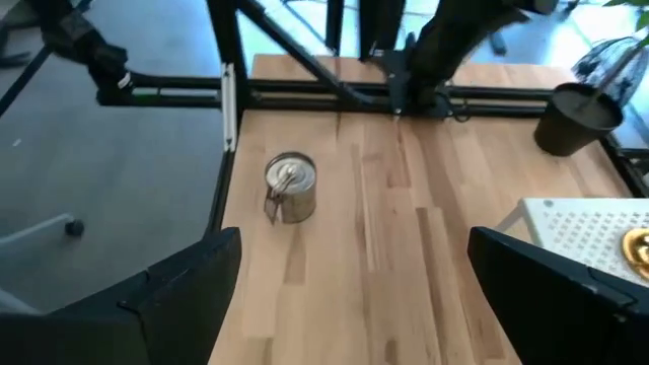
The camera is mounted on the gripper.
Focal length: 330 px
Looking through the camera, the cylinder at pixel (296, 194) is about forty-seven centimetres away.
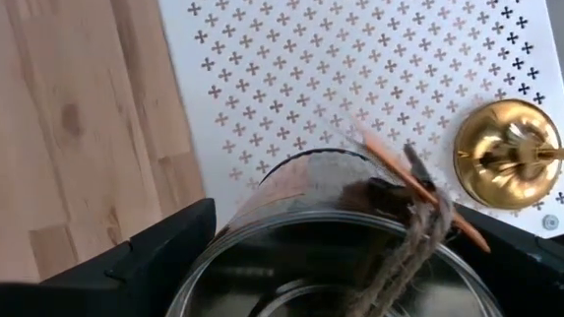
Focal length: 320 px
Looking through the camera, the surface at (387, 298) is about six centimetres away.
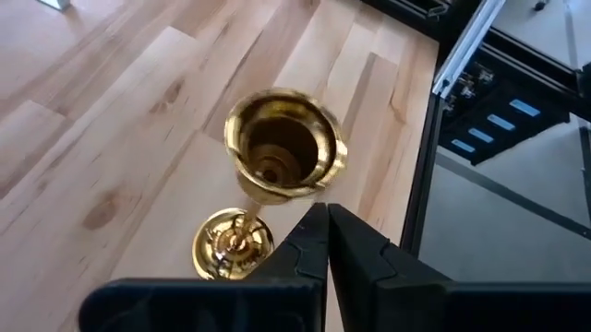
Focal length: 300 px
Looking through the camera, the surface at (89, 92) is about twenty-eight centimetres away.
